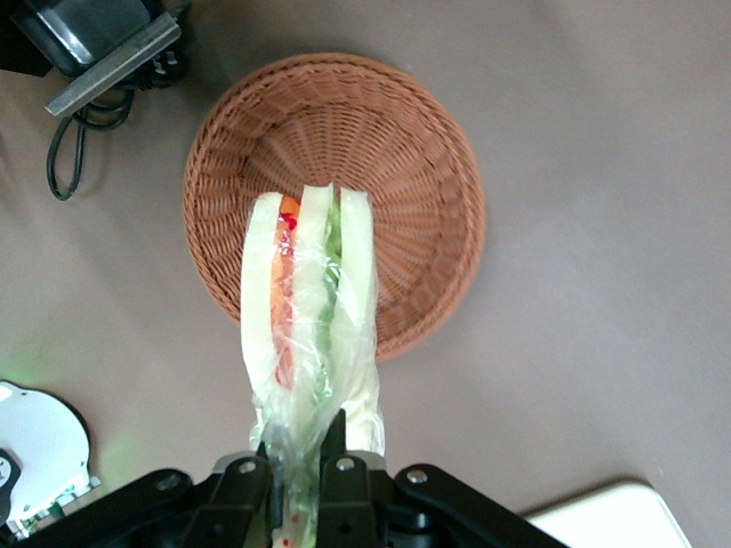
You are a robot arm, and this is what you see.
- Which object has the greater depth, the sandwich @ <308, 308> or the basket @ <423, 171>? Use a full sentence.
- Comparing the basket @ <423, 171> and the sandwich @ <308, 308>, the more distant object is the basket.
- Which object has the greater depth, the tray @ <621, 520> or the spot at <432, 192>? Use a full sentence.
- Comparing the spot at <432, 192> and the tray @ <621, 520>, the more distant object is the tray @ <621, 520>.
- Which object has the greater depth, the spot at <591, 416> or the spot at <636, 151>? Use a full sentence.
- Comparing the spot at <636, 151> and the spot at <591, 416>, the more distant object is the spot at <591, 416>.
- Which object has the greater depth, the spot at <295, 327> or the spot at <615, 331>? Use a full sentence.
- Comparing the spot at <615, 331> and the spot at <295, 327>, the more distant object is the spot at <615, 331>.
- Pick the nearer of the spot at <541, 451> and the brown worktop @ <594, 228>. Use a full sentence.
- In the comparison between the spot at <541, 451> and the brown worktop @ <594, 228>, the closer to the camera is the brown worktop @ <594, 228>.
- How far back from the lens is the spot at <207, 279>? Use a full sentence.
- The image puts the spot at <207, 279> at a depth of 45.7 cm.
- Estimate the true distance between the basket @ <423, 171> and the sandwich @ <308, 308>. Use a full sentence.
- A straight line from the basket @ <423, 171> to the sandwich @ <308, 308> would be 31.7 cm long.
